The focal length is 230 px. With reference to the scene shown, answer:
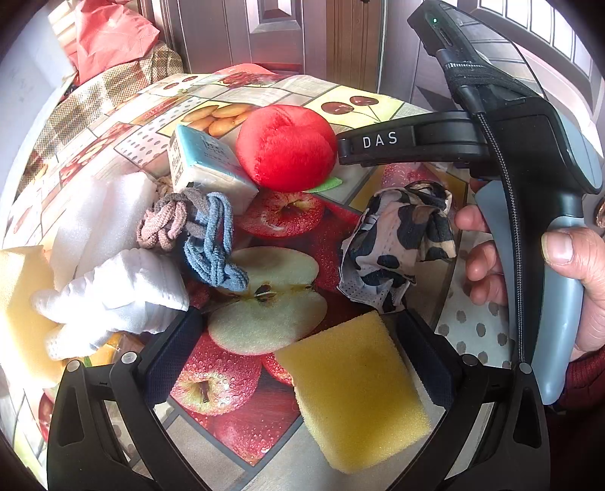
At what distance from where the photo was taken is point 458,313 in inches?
4.31

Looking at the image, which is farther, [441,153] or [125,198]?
[125,198]

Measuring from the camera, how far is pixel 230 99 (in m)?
0.284

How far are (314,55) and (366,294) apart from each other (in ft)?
2.200

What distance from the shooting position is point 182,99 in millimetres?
312

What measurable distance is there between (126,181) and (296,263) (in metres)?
0.115

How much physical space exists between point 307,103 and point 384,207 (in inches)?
8.95

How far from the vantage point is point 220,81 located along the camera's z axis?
34.3 centimetres

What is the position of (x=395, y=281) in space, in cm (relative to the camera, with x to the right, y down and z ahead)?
(4.9, 1.7, 11.1)

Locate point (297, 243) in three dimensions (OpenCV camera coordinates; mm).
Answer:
(-1, -2, 140)

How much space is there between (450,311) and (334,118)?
22.4 centimetres

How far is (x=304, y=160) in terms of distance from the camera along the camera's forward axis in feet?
0.442

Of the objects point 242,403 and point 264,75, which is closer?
point 242,403

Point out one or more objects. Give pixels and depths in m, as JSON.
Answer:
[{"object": "red plush apple", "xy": [286, 147], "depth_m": 0.128}, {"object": "white glove", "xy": [125, 295], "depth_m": 0.078}, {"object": "teal tissue pack", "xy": [208, 166], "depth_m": 0.113}, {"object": "yellow sponge", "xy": [355, 400], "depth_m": 0.067}, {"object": "black-and-cream patterned cloth", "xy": [397, 241], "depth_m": 0.088}]

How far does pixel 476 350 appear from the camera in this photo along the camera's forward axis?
0.095 m

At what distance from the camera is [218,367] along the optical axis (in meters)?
0.101

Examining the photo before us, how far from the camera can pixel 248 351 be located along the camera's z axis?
106 mm

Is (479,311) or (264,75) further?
(264,75)
